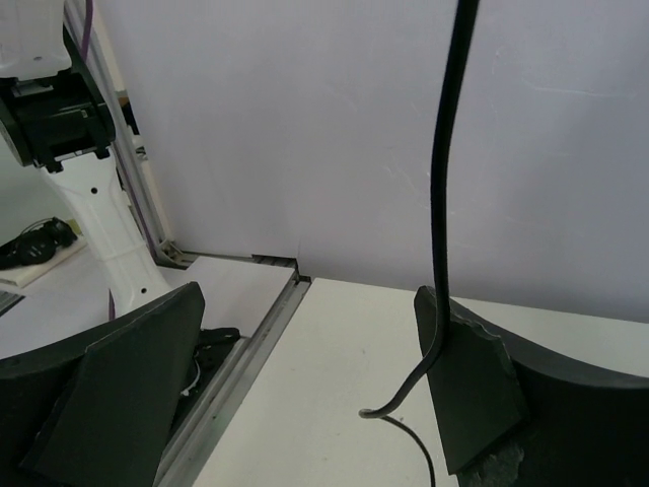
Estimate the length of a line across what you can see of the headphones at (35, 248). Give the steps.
True size ≈ 7.6 cm
Edge pixels: (23, 230), (44, 261)
Apparent size = √((44 - 23)² + (261 - 230)²) = 37 px
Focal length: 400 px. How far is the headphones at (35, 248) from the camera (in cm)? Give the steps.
Depth = focal length · true size / apparent size = 400 · 7.6 / 37 = 82.2 cm
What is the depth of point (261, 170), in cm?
70.4
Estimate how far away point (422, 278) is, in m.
0.738
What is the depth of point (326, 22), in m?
0.541
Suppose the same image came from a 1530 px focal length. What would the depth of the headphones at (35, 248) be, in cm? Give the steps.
Depth = focal length · true size / apparent size = 1530 · 7.6 / 37 = 314.3 cm
